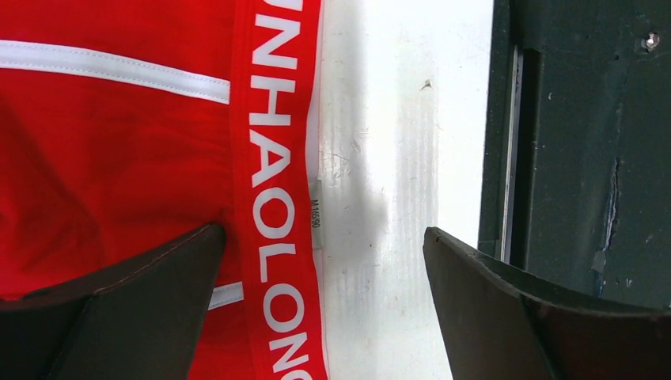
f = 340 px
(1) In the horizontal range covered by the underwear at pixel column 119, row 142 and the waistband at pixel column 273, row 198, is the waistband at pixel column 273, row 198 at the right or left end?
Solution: right
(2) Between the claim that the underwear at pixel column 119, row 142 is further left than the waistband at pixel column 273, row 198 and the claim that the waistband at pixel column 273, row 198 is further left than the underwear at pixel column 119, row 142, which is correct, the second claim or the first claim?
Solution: the first claim
